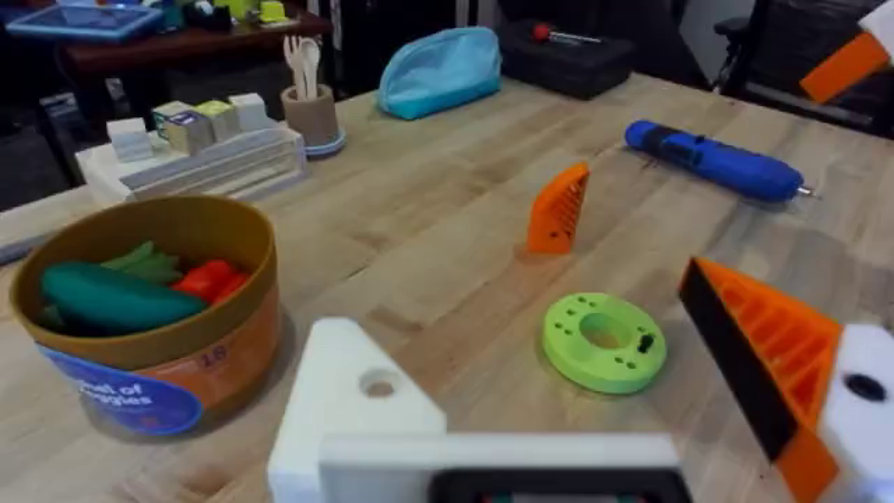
**i wonder if the blue screwdriver is wider than 7 cm
(yes/no)**
no

**farther from camera: the blue screwdriver or the terracotta bucket?**
blue screwdriver

